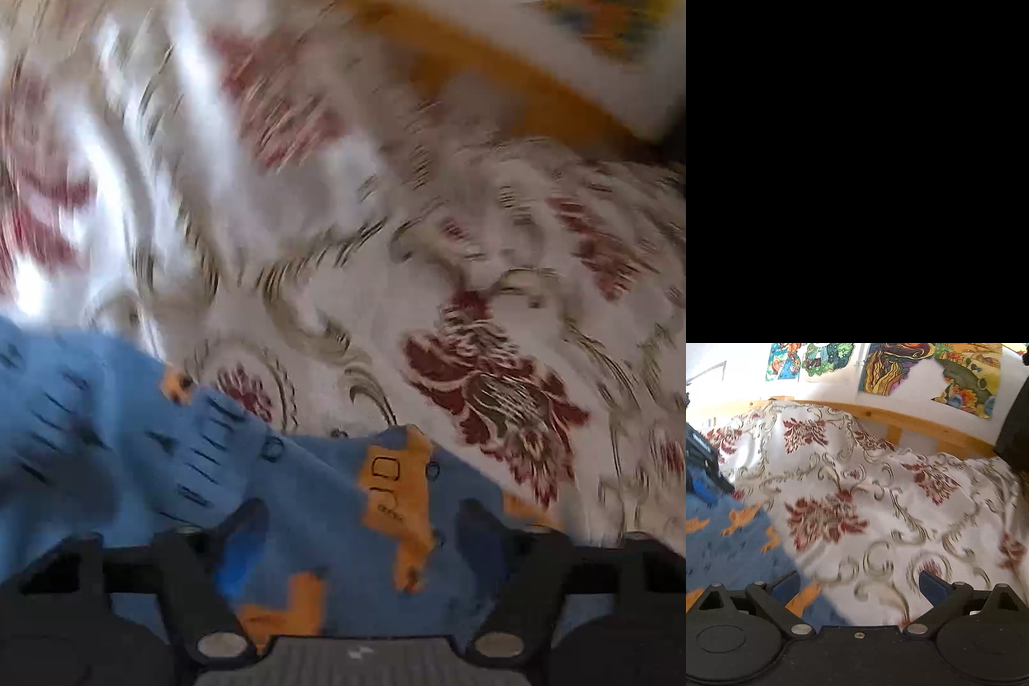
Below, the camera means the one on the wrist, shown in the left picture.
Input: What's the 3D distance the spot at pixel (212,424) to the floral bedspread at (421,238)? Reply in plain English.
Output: Between the spot at pixel (212,424) and the floral bedspread at (421,238), the distance is 24.1 cm.
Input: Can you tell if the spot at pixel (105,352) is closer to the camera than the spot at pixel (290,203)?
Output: Yes
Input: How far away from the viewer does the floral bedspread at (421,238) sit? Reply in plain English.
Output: Looking through the camera, the floral bedspread at (421,238) is about 36.9 cm away.
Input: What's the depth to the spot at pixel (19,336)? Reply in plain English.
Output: The spot at pixel (19,336) is at a depth of 14.2 cm.
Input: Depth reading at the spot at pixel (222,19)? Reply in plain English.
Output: The camera is separated from the spot at pixel (222,19) by 33.3 cm.
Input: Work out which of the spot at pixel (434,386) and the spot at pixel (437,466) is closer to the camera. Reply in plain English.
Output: Weighing the spot at pixel (434,386) against the spot at pixel (437,466) for camera distance, the nearer is the spot at pixel (437,466).
